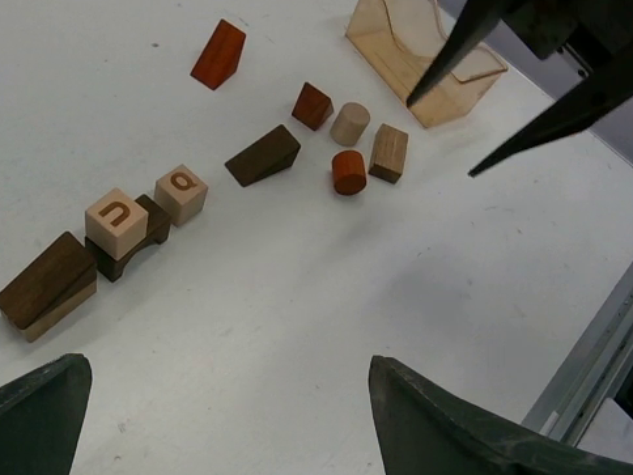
Q: To keep clear of the brown block at 389,151, should the operator jog the gripper to the right or left, as seen in the camera image?
A: Left.
Q: Tap the pale lettered cube at 114,220 on its left side, camera view. Does the pale lettered cube at 114,220 end up farther or closer, relative to the tan cylinder at 349,122?
A: Closer.
Q: Camera's-eye view: which sideways move, right or left, would risk hitting the small reddish wedge at 310,105?
A: Right.
Q: Suppose a leash fixed at the camera lets a toy go as far as the small reddish wedge at 310,105 at most. Could the toy get to the pale lettered cube at 114,220?
A: Yes.
Q: With a gradient filter shading the upper part of the frame, which of the tan cylinder at 349,122 or the pale lettered cube at 114,220 receives heavier shading?
A: The tan cylinder.
Q: Camera's view: is rightward or leftward the way to push the tan cylinder at 349,122 so it ends up touching the red wedge at 219,54?
A: Leftward.
